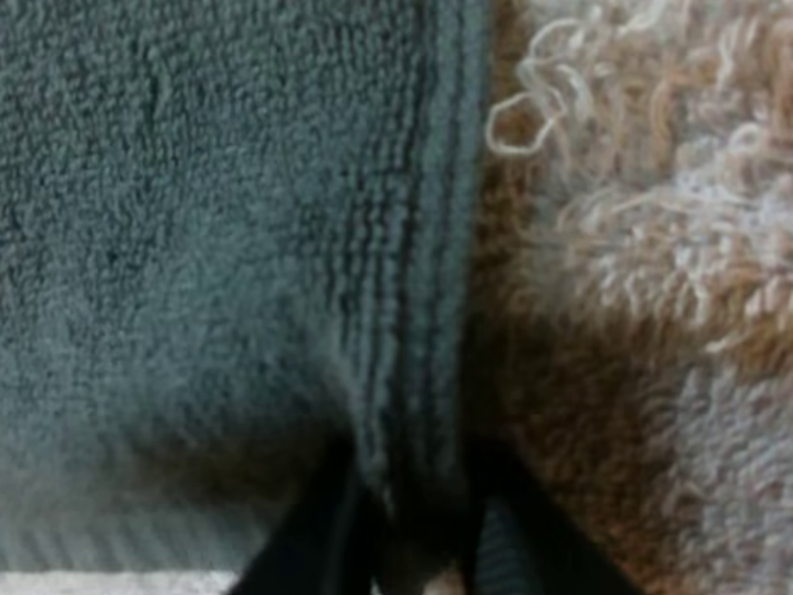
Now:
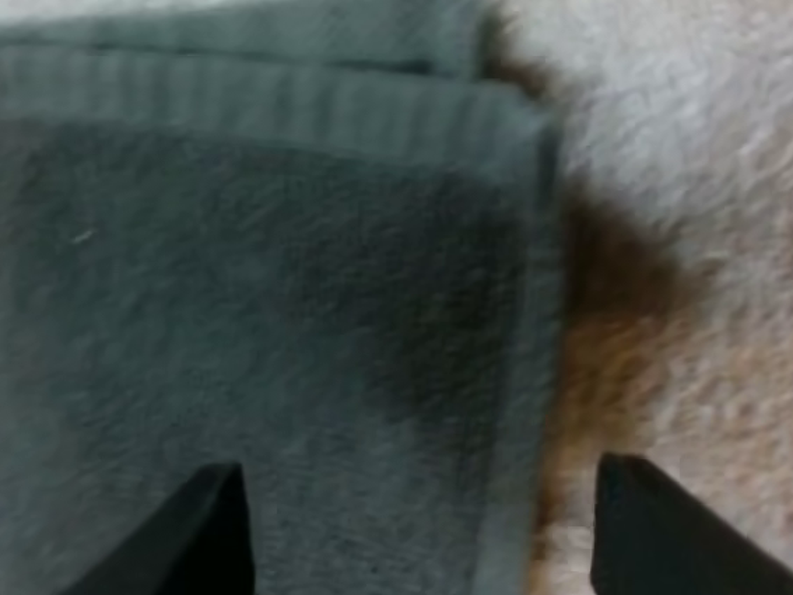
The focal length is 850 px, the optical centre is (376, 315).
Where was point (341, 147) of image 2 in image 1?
out of view
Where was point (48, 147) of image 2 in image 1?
out of view
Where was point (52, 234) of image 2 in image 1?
out of view
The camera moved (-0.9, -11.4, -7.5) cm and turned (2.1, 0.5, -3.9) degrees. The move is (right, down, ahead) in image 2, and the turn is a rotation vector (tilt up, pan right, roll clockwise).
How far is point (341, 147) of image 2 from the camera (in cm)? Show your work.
Same point in image 1: out of view, so can't triangulate
Depth ≈ 13.9 cm
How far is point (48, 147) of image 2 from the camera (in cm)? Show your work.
Same point in image 1: out of view, so can't triangulate
Depth ≈ 16.6 cm
